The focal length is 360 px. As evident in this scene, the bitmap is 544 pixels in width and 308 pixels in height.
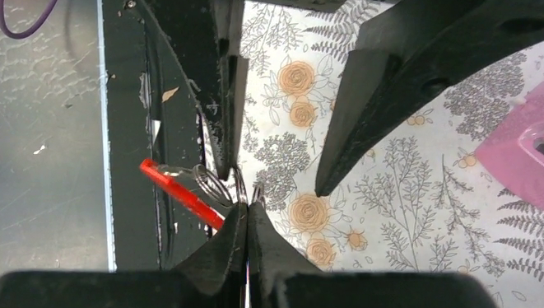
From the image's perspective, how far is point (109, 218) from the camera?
41.4cm

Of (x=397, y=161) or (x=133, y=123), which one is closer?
(x=397, y=161)

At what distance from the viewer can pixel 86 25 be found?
46.0cm

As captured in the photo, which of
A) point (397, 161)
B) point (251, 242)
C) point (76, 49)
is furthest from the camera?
point (76, 49)

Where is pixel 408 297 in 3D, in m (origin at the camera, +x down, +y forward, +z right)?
(0.013, 0.033, 0.012)

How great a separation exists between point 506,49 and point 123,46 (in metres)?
0.448

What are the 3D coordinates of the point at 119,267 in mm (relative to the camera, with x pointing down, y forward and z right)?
(133, 402, -179)

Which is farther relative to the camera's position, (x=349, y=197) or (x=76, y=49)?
(x=76, y=49)

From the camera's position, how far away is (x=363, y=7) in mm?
396

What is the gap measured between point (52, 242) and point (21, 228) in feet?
0.170

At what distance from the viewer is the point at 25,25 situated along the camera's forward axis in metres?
0.481

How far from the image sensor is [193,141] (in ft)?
1.342

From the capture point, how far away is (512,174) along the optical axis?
32.3 cm

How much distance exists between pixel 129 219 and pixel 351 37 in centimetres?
32.5

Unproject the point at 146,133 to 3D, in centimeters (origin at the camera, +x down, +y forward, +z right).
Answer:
(-2.4, 42.0, -15.1)

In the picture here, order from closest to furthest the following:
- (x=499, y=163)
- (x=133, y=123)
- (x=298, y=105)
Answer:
(x=499, y=163), (x=298, y=105), (x=133, y=123)

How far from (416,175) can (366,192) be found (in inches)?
2.01

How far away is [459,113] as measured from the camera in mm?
363

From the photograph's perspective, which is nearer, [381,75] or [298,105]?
[381,75]

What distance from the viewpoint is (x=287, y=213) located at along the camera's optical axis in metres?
0.379

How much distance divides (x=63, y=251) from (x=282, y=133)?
0.306 meters

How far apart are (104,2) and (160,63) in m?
0.125

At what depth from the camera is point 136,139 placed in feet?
1.383
